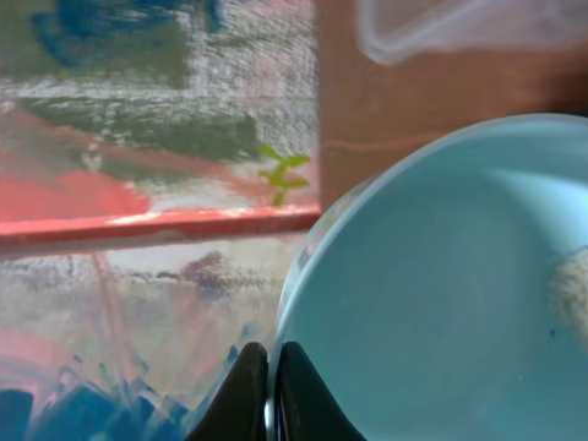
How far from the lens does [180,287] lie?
47.2 centimetres

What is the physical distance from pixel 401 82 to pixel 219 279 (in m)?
0.302

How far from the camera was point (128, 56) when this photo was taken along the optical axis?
418 millimetres

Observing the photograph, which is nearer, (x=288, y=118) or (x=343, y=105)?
(x=343, y=105)

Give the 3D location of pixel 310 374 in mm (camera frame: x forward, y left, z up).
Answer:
(75, -3, -29)

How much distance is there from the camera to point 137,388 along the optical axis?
46.8cm

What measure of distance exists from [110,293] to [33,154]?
0.558ft

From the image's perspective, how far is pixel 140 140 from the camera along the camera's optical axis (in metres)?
0.434

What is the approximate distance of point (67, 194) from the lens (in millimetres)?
416

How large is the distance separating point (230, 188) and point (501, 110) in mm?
310

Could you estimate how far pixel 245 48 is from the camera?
1.507ft

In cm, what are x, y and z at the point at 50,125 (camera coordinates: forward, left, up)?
(40.1, 25.4, 9.9)

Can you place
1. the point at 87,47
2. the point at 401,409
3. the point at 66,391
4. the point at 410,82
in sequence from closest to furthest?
the point at 401,409, the point at 410,82, the point at 87,47, the point at 66,391

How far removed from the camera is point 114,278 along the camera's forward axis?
44.4cm

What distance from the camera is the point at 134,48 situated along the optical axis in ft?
1.373

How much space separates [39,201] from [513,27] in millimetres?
441

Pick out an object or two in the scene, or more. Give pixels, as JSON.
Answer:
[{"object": "white bowl", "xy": [467, 282]}]

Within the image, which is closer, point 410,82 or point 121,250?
point 410,82
